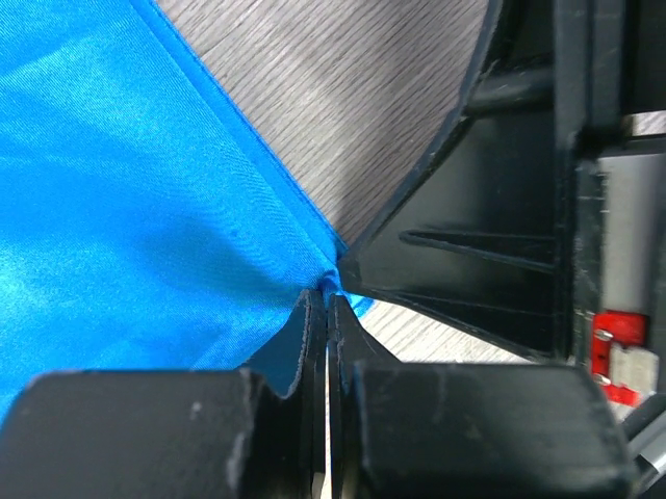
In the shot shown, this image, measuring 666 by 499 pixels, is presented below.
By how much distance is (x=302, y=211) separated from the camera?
0.147 meters

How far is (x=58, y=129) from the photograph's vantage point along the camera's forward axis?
0.126 metres

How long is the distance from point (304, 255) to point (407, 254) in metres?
0.041

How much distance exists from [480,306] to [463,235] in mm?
22

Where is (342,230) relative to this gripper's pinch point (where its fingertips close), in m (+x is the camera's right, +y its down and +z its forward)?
(0.007, -0.026, 0.006)

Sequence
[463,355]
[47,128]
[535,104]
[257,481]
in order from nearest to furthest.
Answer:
[257,481]
[535,104]
[47,128]
[463,355]

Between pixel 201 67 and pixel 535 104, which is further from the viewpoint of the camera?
pixel 201 67

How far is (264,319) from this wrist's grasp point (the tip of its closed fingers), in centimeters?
2.4

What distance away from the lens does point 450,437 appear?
0.099 ft

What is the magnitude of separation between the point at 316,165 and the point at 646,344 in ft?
0.357

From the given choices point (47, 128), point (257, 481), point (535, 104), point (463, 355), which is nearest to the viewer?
point (257, 481)

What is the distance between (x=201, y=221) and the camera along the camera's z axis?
0.463 feet

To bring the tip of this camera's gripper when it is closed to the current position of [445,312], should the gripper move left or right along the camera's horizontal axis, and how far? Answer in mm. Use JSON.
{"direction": "right", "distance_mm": 37}

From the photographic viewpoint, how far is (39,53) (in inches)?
4.75

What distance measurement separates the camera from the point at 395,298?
0.135 m

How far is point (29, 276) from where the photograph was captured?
135mm

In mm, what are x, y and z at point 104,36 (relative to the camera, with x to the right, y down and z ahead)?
(-70, -66, 123)

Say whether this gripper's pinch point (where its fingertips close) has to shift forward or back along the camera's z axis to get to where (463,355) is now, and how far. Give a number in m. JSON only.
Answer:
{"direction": "forward", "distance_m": 0.031}

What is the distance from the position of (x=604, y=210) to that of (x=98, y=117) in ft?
0.455

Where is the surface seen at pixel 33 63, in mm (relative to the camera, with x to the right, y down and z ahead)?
(-90, -56, 121)

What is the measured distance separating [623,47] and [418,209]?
0.200 feet

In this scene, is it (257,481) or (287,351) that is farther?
(287,351)

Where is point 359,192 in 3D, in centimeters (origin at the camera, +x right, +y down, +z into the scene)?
(1.0, -2.2, 15.3)

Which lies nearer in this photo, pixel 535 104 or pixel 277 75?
pixel 535 104

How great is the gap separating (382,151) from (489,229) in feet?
0.190

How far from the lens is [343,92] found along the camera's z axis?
0.143 meters

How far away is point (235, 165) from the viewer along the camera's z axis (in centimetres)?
14.0
